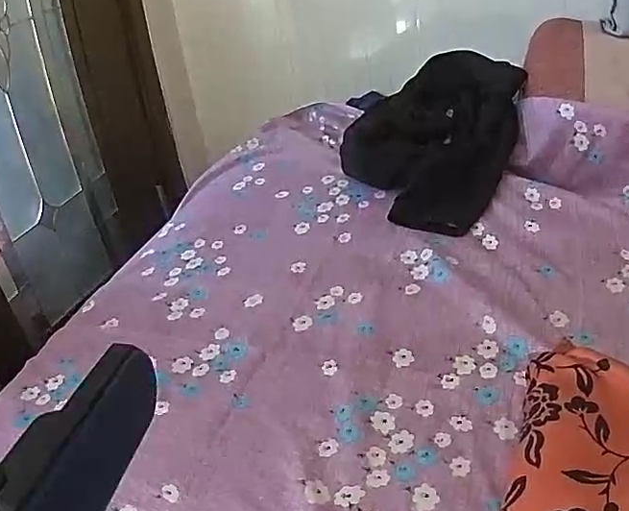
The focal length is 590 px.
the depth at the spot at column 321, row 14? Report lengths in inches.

Approx. 45.4in.

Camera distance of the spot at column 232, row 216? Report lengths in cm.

Approx. 88.9cm.

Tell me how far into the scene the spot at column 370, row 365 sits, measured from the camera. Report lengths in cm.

Approx. 58.2cm.

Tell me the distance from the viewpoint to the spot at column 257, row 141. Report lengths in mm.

Approx. 1067mm.

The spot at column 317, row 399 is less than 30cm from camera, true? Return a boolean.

False

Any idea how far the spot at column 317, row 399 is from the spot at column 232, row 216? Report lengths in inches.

Approx. 16.0in.

